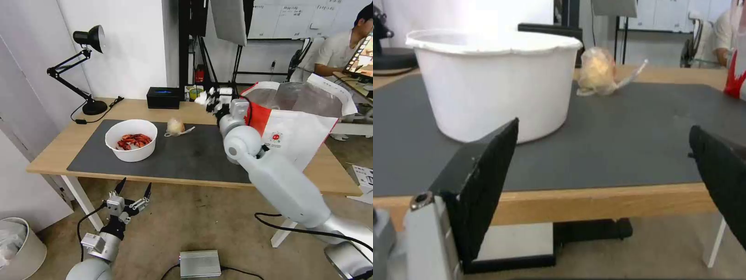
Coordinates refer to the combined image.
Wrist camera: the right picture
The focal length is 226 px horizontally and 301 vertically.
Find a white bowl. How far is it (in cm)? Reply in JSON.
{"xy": [494, 83], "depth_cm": 24.8}
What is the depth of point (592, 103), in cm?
45.2
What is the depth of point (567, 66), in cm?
30.3
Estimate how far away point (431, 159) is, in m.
0.253
